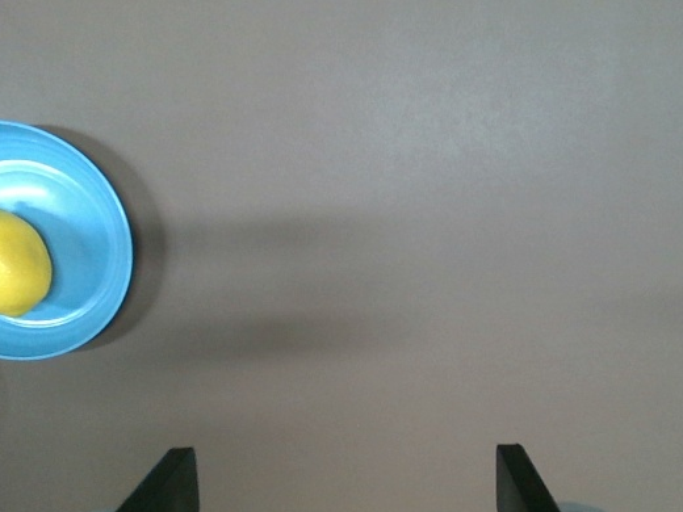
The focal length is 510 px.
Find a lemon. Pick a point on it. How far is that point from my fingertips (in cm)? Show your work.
Where the fingertips would meet: at (347, 452), depth ≈ 16.4 cm
Lemon: at (1, 260), depth ≈ 38.0 cm
Ahead = object depth − fingertip depth = 38.0 − 16.4 = 21.6 cm
Right of the fingertips ≈ -27.5 cm
Down from the fingertips ≈ -6.5 cm
Straight-line distance = √(ahead² + right² + down²) = √(21.6² + (-27.5)² + (-6.5)²) = 35.6 cm
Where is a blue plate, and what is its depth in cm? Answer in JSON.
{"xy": [89, 221], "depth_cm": 42.5}
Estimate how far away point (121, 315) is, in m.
0.45
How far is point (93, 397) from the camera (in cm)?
46.4
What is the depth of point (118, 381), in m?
0.46
